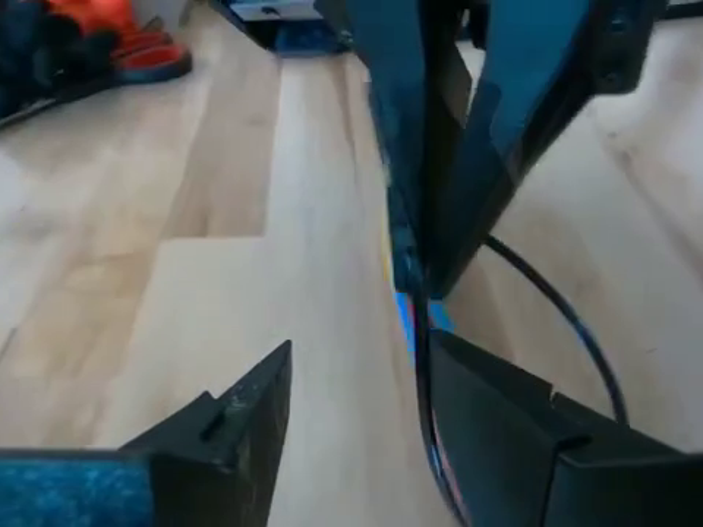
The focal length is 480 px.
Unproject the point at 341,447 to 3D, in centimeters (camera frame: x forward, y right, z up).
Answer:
(13.8, -0.3, -5.4)

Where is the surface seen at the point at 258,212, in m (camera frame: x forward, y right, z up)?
(0.214, -0.043, 0.023)

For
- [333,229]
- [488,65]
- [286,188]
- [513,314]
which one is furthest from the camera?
[286,188]

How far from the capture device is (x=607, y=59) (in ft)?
0.360

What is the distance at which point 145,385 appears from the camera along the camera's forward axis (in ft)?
0.493

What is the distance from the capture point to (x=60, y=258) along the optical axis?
0.191 metres

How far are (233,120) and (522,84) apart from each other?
0.204 m

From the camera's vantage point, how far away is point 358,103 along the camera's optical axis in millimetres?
288

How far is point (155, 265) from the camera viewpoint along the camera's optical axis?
7.45 inches

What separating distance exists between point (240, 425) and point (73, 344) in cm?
13.1

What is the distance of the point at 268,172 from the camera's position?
0.237 meters

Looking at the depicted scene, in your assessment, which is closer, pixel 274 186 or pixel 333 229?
pixel 333 229

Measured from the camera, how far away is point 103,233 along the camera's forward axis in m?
0.203

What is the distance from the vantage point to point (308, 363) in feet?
0.518

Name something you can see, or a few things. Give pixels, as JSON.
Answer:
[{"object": "wires", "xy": [425, 384]}]

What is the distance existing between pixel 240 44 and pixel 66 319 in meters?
0.264

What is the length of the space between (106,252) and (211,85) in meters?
0.158

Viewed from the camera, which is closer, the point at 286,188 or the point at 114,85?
the point at 286,188
